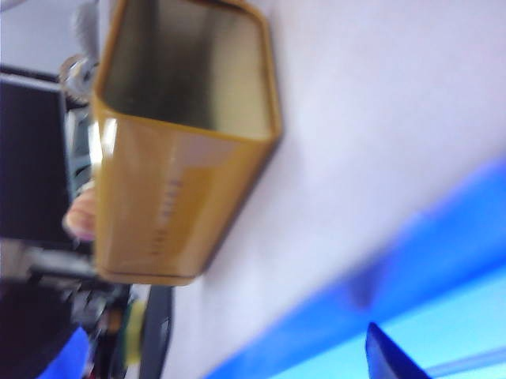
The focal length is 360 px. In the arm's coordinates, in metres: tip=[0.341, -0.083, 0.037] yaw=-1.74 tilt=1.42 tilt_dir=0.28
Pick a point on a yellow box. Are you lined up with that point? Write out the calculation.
Yellow box: pixel (186, 129)
Where the gripper would land if lowered vertically: (295, 334)
Error right in the picture ≈ 0.011 m (as if seen from straight overhead; perspective puts the point's pixel left of the landing spot)
Error up in the picture ≈ 0.055 m
Picture right, in the arm's axes = (cos(yaw), sin(yaw)) = (cos(-1.74), sin(-1.74)) = (-0.168, -0.986)
Picture up, in the arm's axes = (-sin(yaw), cos(yaw)) = (0.986, -0.168)
Move = error right · picture right + error up · picture up = 0.011 · (-0.168, -0.986) + 0.055 · (0.986, -0.168) = (0.052, -0.020) m
Target = tip + move = (0.341, -0.083) + (0.052, -0.020) = (0.393, -0.103) m
Distance to move = √(0.052² + (-0.020)²) = 0.056 m
Lined up (within 0.02 m)? 0.056 ≥ 0.02, so no
